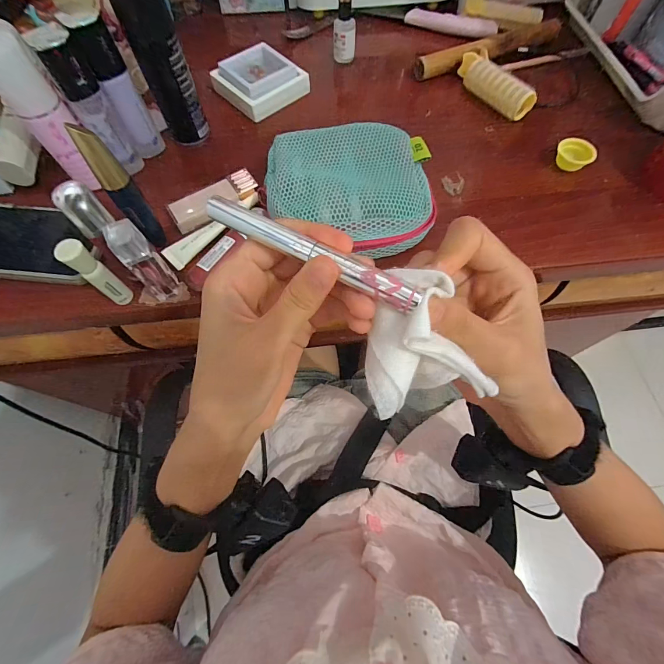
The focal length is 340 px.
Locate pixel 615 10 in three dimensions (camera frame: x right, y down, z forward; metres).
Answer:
(0.355, -0.402, 0.423)

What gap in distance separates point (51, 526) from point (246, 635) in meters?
0.697

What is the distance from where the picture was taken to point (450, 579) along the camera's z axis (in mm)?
255

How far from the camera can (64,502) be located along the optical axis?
27.29 inches

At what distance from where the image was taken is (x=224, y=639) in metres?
0.220

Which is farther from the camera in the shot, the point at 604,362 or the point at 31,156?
the point at 604,362

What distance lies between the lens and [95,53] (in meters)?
0.290

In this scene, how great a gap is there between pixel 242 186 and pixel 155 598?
0.359 m

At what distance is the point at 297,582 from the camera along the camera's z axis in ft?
0.822

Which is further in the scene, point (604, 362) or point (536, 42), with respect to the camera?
point (604, 362)

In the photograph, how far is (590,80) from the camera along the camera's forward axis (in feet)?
1.429

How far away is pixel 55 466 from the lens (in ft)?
2.223

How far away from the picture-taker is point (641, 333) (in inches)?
42.45

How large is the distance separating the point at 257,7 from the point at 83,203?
1.518 feet

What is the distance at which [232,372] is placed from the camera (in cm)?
16.3

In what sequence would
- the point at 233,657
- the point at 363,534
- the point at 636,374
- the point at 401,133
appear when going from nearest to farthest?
the point at 233,657
the point at 363,534
the point at 401,133
the point at 636,374

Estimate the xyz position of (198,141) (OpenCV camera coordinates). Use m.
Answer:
(-0.153, -0.218, 0.387)

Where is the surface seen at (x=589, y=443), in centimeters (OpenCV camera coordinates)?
(17.8, 7.7, 23.5)

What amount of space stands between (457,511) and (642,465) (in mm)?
1116

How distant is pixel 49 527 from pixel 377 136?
2.925 ft

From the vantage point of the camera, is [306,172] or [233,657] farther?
[306,172]

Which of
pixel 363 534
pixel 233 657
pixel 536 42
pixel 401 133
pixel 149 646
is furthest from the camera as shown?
pixel 536 42

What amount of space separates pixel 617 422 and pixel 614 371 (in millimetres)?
172
